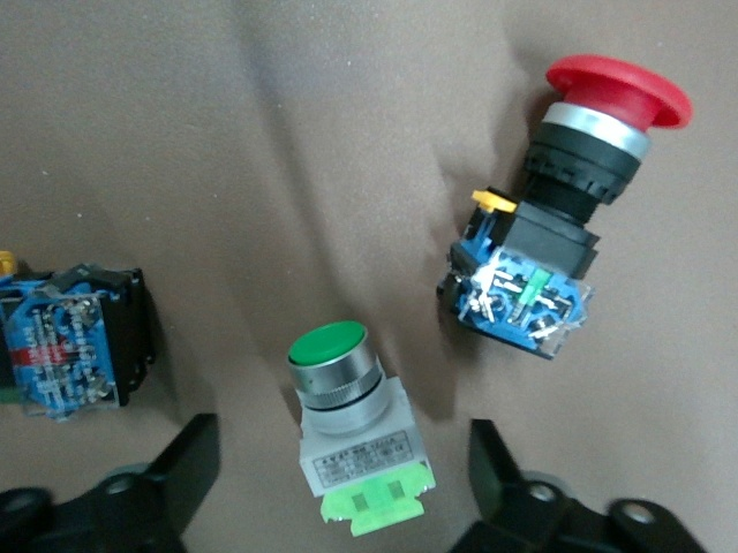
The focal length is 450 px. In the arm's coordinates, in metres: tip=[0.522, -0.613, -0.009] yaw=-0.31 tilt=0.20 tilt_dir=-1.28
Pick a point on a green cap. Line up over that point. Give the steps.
Green cap: at (328, 342)
Going straight down, the gripper lands at: (344, 450)
Offset right in the picture ≈ -0.005 m
Offset up in the picture ≈ 0.051 m
Picture right, in the arm's axes = (cos(yaw), sin(yaw)) = (cos(-0.31), sin(-0.31)) = (0.952, -0.305)
Picture up, in the arm's axes = (-sin(yaw), cos(yaw)) = (0.305, 0.952)
Move = offset right × picture right + offset up × picture up = -0.005 × (0.952, -0.305) + 0.051 × (0.305, 0.952) = (0.011, 0.050) m
Goal = tip + move = (0.522, -0.613) + (0.011, 0.050) = (0.533, -0.563) m
Length of the move = √(0.011² + 0.050²) = 0.051 m
Lined up already (within 0.02 m)? 0.051 ≥ 0.02, so no
